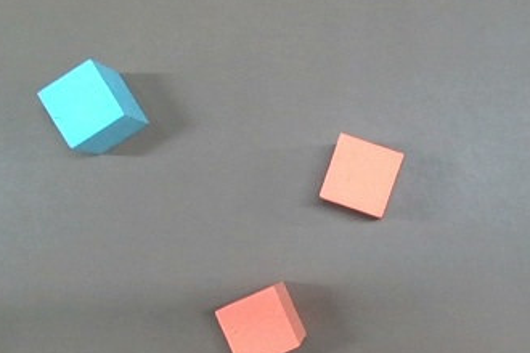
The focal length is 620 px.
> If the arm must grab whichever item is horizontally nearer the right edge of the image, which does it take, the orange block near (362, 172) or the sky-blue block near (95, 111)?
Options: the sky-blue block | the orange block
the orange block
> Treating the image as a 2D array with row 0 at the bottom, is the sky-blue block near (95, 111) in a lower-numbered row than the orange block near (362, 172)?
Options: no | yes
no
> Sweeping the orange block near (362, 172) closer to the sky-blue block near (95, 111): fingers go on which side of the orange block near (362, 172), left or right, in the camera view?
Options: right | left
right
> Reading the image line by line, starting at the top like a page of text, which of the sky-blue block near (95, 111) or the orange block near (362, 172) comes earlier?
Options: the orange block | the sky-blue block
the sky-blue block
